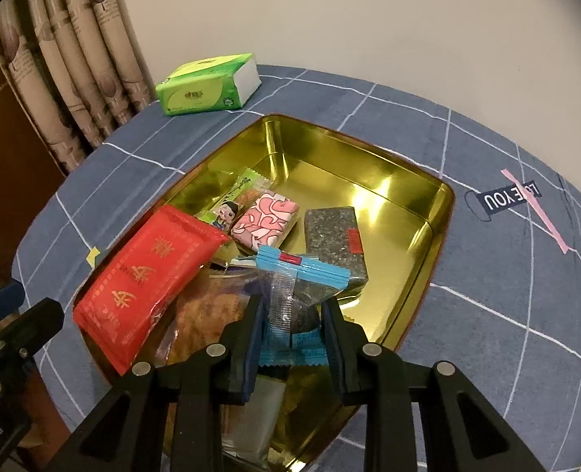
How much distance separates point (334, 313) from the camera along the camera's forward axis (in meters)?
0.101

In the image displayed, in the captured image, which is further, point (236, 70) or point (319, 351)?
point (236, 70)

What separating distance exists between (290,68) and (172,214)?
1.254ft

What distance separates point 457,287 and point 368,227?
0.087 m

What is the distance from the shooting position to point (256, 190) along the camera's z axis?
8.52 inches

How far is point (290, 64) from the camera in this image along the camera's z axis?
0.389m

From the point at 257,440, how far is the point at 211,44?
65.1 centimetres

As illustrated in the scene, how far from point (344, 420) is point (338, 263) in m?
0.090

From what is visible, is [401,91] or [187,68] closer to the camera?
[187,68]

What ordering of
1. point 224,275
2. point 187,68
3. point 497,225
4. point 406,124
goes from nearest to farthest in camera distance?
1. point 224,275
2. point 497,225
3. point 406,124
4. point 187,68

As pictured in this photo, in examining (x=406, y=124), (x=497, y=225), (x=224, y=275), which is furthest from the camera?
(x=406, y=124)

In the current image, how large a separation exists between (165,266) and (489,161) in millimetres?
354

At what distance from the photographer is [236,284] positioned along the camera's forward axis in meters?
0.132

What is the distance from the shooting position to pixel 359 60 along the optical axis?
0.321 meters

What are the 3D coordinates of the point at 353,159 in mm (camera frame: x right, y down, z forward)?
(52, -64, 197)

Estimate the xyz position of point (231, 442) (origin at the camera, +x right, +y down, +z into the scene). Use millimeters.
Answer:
(-28, 97, 86)

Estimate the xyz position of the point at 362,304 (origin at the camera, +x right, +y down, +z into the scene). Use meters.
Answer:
(0.049, 0.046, 0.161)

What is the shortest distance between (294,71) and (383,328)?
42.1 cm

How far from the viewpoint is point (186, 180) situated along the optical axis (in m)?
0.176

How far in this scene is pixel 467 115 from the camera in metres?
0.283

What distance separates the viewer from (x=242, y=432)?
0.090 m

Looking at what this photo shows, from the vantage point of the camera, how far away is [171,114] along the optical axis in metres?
0.327

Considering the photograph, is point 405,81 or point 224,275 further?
point 405,81
